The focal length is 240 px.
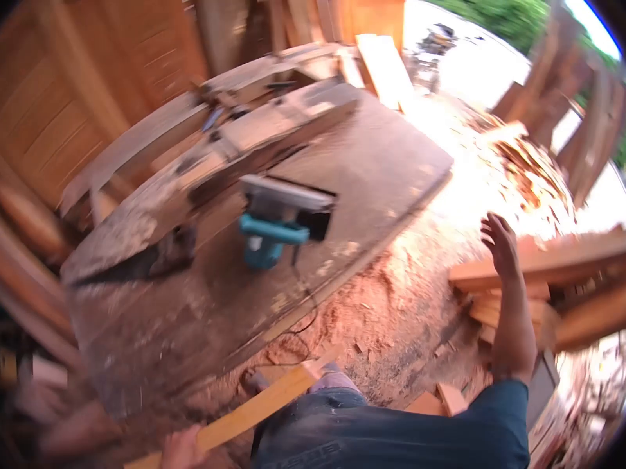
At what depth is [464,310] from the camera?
1.382 m

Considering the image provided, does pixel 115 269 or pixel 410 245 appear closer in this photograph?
pixel 115 269

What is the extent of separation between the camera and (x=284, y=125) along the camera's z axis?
2.685ft

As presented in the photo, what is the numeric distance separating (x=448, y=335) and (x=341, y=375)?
103.5 cm

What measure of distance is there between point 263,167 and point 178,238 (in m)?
0.340

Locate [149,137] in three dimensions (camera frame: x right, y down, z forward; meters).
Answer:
(-0.793, -0.483, 0.910)

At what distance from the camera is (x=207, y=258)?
23.77 inches

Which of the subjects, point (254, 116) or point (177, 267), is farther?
point (254, 116)

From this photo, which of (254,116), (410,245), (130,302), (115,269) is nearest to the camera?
(130,302)

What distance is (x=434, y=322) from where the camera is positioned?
1357 mm

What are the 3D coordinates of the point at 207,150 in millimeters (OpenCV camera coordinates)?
(-378, -306, 772)

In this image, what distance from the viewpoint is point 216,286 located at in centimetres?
59.0

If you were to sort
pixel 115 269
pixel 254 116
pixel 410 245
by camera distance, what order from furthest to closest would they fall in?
1. pixel 410 245
2. pixel 254 116
3. pixel 115 269

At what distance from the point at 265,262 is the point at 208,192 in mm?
318

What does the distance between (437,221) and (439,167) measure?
103.7cm

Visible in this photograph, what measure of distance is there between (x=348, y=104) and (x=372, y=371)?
4.587 feet

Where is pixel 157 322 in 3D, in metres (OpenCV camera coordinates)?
(-0.433, 0.248, 0.538)

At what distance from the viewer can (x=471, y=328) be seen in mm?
1319

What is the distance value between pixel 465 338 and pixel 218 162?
1.761 metres

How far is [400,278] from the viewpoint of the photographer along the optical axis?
1.429 metres

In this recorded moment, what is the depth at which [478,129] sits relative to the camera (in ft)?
7.126

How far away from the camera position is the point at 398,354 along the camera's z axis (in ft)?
4.161
